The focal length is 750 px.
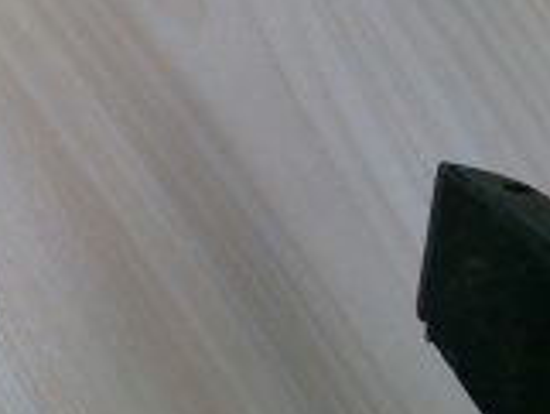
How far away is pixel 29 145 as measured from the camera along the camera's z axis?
194mm

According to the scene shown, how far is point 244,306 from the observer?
8.18 inches

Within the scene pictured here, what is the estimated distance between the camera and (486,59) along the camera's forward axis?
0.221 metres

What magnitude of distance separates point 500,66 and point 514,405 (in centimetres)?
15.1

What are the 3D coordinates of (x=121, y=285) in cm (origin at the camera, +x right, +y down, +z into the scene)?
(-4.2, 2.1, 20.0)

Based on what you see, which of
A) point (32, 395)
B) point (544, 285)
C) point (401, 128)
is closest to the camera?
point (544, 285)

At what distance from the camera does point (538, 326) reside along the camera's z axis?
84mm

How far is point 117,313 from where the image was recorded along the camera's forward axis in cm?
20.0

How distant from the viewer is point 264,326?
20.9 cm

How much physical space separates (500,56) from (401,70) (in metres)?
0.029

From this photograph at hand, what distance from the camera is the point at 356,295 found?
0.704ft

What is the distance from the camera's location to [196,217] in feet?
0.670

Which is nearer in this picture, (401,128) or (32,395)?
(32,395)

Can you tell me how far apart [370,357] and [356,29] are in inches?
3.57

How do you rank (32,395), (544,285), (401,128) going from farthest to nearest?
1. (401,128)
2. (32,395)
3. (544,285)

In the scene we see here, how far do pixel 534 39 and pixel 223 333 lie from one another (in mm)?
120

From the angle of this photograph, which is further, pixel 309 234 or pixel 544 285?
pixel 309 234

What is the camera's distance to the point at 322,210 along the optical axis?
0.212 metres

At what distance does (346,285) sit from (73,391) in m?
0.080

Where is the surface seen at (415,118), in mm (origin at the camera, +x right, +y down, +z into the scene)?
(38, -25, 217)

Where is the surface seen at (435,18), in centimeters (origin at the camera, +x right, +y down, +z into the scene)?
(4.4, -5.3, 21.8)

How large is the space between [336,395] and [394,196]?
2.23 inches
